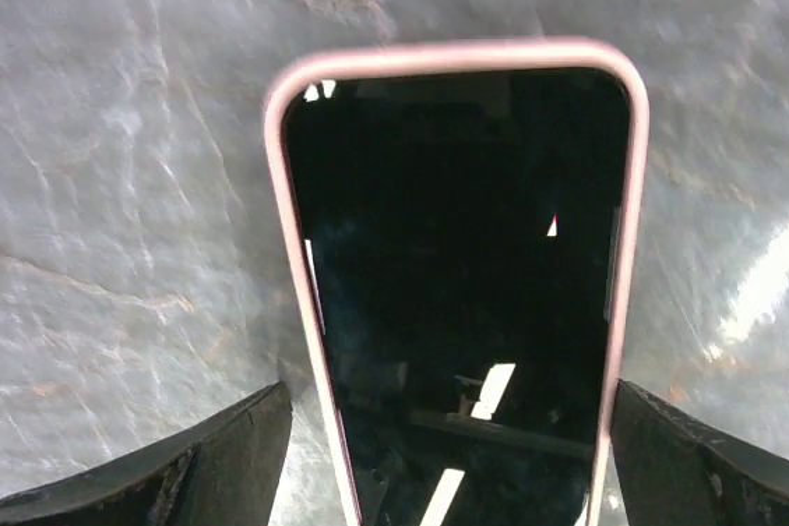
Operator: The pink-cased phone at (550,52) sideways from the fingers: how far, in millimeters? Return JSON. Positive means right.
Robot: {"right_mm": 21}
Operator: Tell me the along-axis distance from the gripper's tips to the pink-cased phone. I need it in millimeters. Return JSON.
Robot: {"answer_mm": 29}
